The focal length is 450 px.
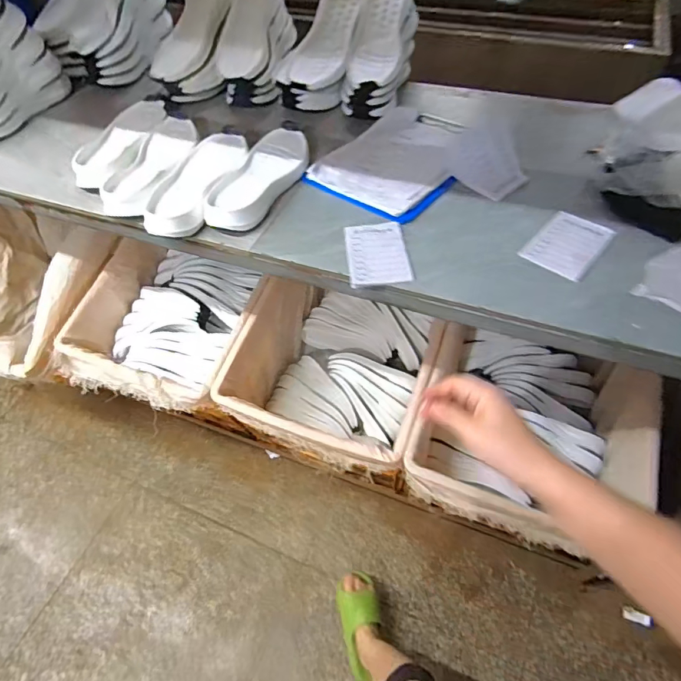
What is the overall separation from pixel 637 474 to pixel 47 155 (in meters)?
1.33

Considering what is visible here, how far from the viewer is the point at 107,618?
1.24m

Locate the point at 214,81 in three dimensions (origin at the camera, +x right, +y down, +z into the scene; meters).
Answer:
(-0.267, -0.549, 0.951)

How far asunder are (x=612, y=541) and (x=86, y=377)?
1185 mm

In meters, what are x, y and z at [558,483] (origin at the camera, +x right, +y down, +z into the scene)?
(0.173, 0.114, 0.357)

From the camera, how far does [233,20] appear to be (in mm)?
942

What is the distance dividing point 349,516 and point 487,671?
1.674ft

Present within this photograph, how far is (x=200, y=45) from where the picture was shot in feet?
3.14

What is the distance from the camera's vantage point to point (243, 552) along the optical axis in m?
1.33

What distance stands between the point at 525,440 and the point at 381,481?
3.214 feet

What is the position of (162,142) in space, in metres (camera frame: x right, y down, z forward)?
(-0.330, -0.368, 0.833)

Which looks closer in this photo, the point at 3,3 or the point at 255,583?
the point at 3,3

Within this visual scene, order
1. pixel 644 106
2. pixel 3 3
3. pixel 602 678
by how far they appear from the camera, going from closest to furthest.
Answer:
pixel 644 106 → pixel 3 3 → pixel 602 678

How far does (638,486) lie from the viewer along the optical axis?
88.8cm

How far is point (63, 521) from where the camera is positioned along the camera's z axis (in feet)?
4.70

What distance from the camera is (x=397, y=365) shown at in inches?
53.20

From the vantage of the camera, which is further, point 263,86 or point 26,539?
point 26,539

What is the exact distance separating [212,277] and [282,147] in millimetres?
573

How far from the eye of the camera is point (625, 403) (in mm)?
1048

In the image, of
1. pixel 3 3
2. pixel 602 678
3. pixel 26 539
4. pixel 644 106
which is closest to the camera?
pixel 644 106

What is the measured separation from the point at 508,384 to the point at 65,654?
1.42m

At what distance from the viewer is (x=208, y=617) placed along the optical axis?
4.050 feet
